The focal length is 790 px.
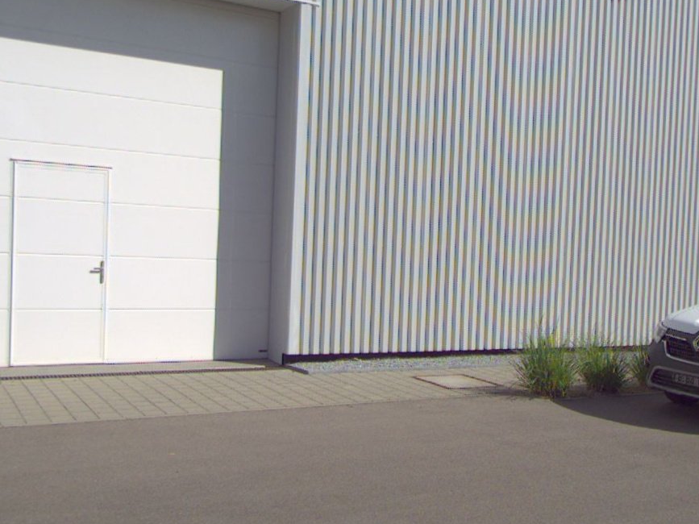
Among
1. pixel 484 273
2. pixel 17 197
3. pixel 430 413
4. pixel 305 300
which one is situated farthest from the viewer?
pixel 484 273

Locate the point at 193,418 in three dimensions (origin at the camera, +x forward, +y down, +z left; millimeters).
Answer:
(6880, 1317, 1366)

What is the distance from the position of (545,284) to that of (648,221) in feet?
8.15

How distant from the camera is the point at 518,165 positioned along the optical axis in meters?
11.8

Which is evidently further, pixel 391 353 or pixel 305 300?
pixel 391 353

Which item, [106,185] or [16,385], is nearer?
[16,385]

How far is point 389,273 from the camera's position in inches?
422

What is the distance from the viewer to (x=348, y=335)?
10.4 m

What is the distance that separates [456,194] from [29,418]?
6.63 m

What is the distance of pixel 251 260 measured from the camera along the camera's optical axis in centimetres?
1041

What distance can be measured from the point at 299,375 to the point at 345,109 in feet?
11.2

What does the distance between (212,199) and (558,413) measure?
4935mm

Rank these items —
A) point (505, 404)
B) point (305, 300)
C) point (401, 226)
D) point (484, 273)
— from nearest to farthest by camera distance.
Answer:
1. point (505, 404)
2. point (305, 300)
3. point (401, 226)
4. point (484, 273)

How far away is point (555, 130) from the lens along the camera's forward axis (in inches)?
478

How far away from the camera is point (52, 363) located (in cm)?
913

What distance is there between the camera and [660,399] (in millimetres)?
8774

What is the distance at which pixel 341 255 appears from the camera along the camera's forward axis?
1033cm

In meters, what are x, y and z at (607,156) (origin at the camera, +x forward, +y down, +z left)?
(12.71, -1.61, -4.09)

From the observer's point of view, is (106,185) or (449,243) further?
(449,243)

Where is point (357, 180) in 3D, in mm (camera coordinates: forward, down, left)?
(10391, -1021, -103)

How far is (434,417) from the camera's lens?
727 centimetres

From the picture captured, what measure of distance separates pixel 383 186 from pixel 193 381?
3.79 meters

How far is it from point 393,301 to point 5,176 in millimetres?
5055
